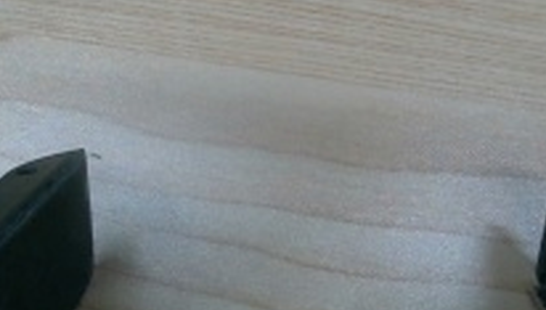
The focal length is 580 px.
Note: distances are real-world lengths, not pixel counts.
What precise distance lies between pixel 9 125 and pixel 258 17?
5.8 centimetres

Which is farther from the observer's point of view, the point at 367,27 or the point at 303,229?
the point at 367,27

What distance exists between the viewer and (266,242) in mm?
105

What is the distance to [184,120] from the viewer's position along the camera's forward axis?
11.7cm

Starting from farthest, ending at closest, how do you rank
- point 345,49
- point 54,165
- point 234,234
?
point 345,49 → point 234,234 → point 54,165

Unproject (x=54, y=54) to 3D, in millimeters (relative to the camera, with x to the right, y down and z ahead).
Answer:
(-48, -22, 125)

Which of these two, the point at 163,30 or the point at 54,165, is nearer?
the point at 54,165

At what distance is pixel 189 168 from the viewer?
112mm

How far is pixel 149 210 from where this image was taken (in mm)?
108

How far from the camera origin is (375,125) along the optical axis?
4.63 inches

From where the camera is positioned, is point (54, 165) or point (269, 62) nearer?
point (54, 165)

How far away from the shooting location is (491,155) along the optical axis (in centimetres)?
11.5

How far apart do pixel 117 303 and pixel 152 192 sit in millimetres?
22

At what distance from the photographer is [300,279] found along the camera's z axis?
0.335ft

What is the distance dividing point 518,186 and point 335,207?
0.036 m

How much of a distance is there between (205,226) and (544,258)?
0.059 m

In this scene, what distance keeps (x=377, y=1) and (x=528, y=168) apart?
50 millimetres

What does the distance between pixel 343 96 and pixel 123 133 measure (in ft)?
0.150

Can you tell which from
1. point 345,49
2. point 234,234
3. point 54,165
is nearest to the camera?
point 54,165

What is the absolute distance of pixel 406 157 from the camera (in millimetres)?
114

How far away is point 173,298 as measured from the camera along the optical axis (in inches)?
3.94

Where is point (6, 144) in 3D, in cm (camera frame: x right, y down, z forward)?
(-5.3, -0.2, 11.4)

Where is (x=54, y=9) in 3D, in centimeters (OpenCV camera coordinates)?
(-5.0, -3.3, 13.1)
